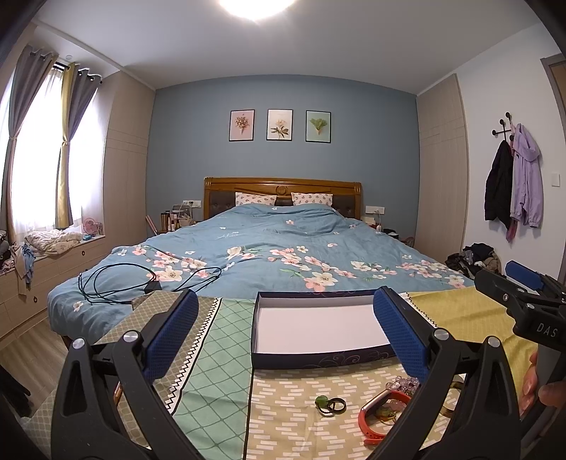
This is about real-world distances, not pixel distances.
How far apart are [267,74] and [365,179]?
5.936 ft

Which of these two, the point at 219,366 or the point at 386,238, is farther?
the point at 386,238

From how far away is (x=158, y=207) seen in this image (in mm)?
2550

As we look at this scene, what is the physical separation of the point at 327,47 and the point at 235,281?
7.465 feet

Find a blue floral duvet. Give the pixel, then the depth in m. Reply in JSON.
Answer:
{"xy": [283, 255], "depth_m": 0.913}

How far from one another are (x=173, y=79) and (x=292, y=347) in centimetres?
316.6

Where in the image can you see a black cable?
(117, 283)

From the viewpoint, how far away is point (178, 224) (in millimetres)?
2360

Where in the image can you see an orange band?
(380, 423)

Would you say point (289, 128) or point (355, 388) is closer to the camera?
point (355, 388)

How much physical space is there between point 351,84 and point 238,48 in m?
1.470

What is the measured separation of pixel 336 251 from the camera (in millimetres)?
1205

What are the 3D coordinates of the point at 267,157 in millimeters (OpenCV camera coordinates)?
(-212, -816, 2438)

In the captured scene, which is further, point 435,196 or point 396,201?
point 396,201

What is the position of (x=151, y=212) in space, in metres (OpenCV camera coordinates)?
(-1.825, -0.206, 2.564)

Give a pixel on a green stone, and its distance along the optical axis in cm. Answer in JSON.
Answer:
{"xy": [321, 401], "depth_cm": 19.0}

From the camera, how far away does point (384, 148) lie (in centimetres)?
238.4

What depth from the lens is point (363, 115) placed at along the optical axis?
2.326 meters

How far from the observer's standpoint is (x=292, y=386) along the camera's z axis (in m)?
0.224

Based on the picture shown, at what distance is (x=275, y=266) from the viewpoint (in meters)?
0.767

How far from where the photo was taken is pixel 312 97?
2.306 metres
